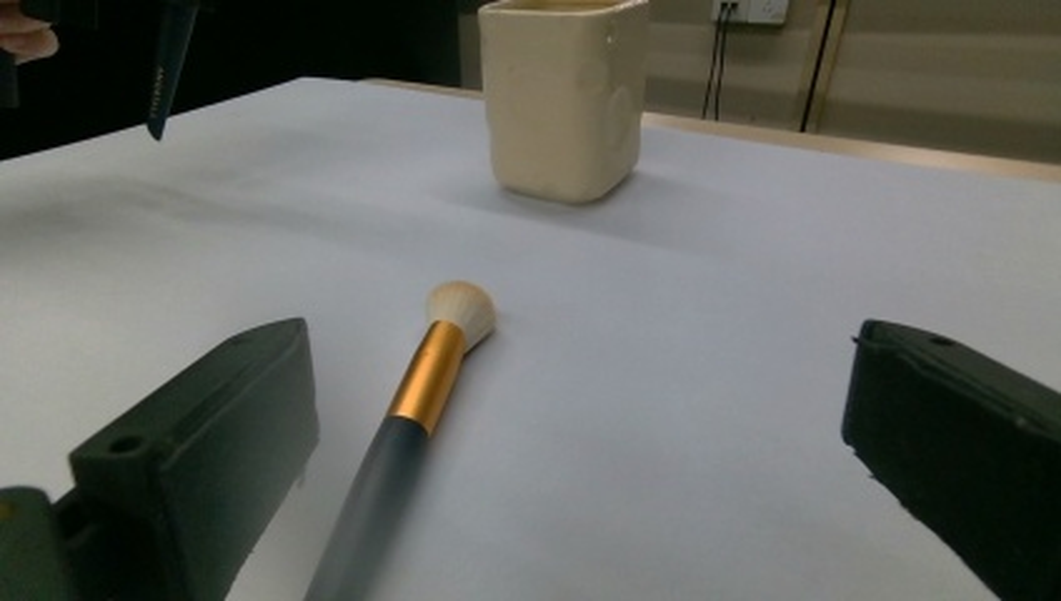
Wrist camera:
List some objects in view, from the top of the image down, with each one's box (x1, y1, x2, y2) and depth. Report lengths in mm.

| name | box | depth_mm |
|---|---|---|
| cream ceramic cup | [478, 0, 648, 203] | 290 |
| makeup brush | [145, 0, 200, 140] | 305 |
| makeup brush | [305, 280, 495, 601] | 216 |

